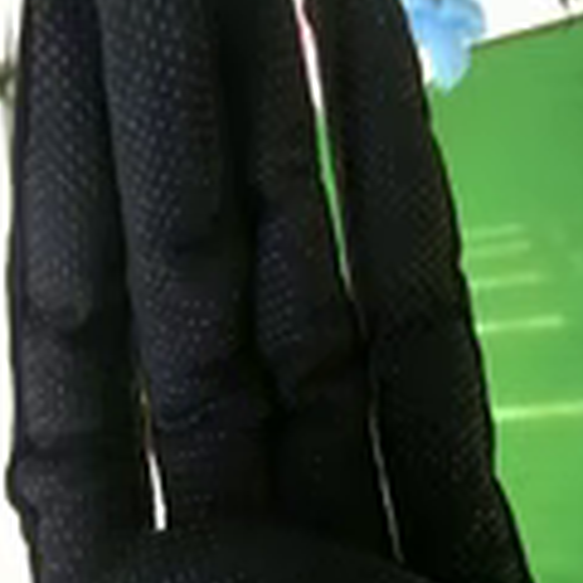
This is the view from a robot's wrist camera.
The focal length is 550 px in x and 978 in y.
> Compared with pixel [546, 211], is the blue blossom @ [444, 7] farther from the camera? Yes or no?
no
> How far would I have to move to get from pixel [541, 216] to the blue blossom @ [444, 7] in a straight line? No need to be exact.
Straight line: 115 centimeters.
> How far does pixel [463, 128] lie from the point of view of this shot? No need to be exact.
Looks like 128 centimeters.
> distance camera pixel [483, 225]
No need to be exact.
Approximately 129 centimeters.
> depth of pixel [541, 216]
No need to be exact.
Approximately 125 centimeters.
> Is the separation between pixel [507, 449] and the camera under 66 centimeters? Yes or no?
no
